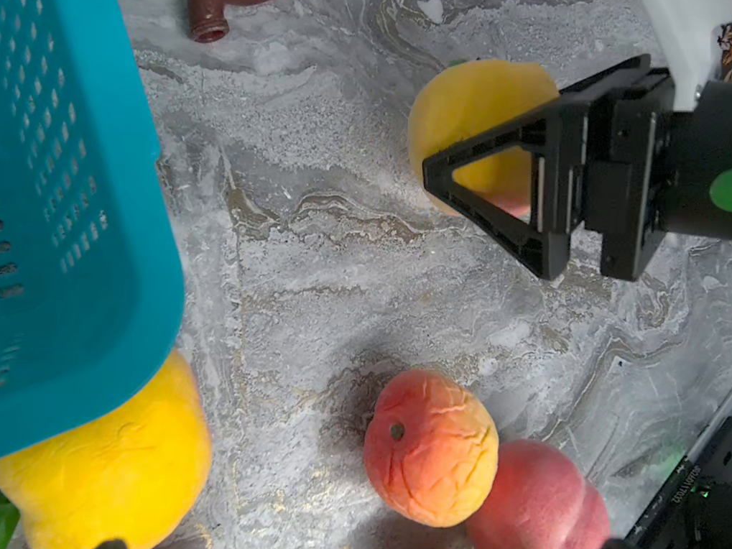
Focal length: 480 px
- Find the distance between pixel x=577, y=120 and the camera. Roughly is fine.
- 0.19 m.
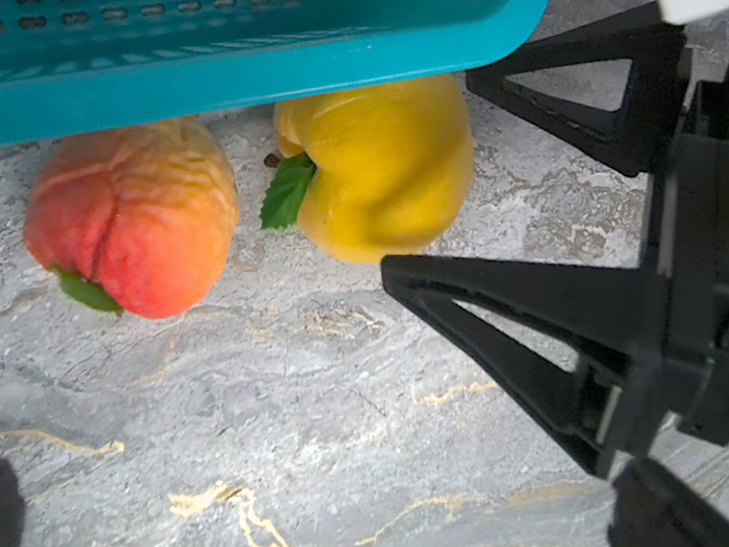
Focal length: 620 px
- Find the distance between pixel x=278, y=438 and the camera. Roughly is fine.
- 0.28 m.
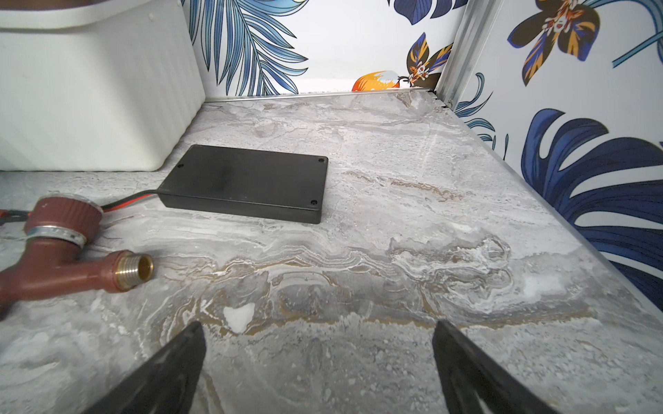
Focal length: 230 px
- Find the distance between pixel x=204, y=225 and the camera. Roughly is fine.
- 0.21 m.
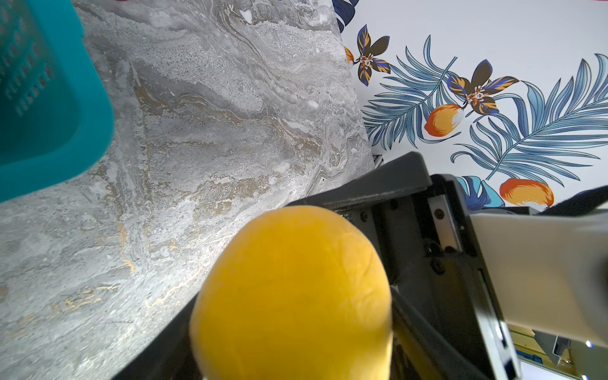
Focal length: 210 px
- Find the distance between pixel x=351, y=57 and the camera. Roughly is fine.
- 0.61 m.
